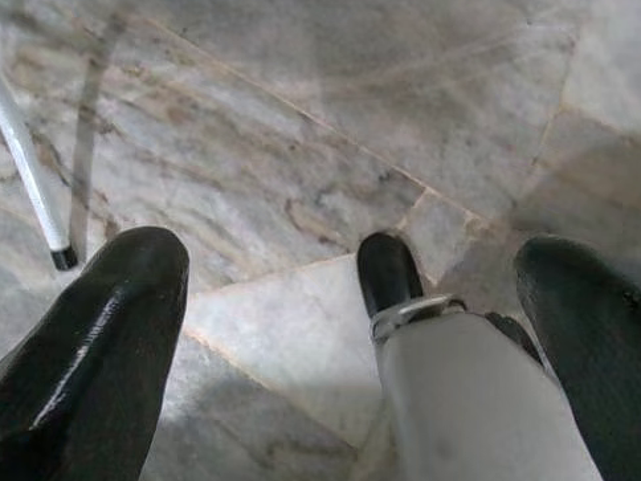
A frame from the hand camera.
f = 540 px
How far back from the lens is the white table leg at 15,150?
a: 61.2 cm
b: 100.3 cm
a

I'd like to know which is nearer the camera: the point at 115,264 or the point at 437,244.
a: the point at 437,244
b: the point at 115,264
b

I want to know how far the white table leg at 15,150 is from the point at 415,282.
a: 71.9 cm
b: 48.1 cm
b

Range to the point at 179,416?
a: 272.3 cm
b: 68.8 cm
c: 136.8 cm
b

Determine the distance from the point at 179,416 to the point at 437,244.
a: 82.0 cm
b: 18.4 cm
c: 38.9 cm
c

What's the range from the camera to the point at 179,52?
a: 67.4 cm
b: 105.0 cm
a

